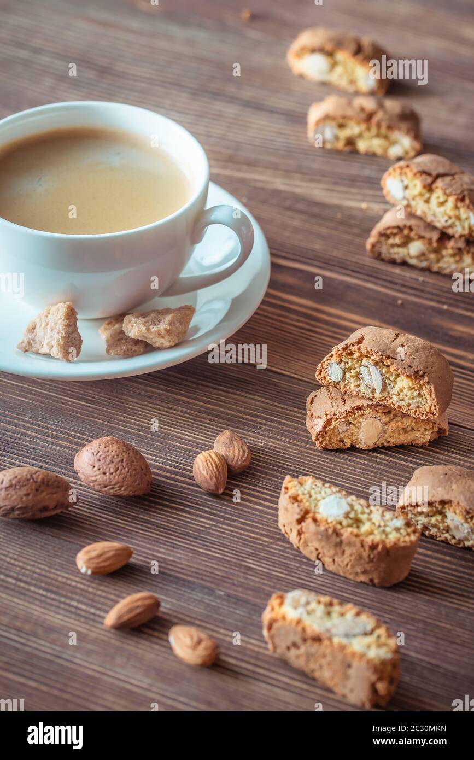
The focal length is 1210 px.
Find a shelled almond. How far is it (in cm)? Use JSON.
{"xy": [103, 557], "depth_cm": 46.1}
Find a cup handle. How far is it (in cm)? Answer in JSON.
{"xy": [224, 268], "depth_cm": 54.5}
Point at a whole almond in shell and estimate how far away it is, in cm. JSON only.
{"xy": [113, 467], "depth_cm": 48.7}
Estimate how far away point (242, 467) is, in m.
0.501
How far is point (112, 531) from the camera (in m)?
0.480
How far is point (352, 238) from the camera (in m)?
0.632
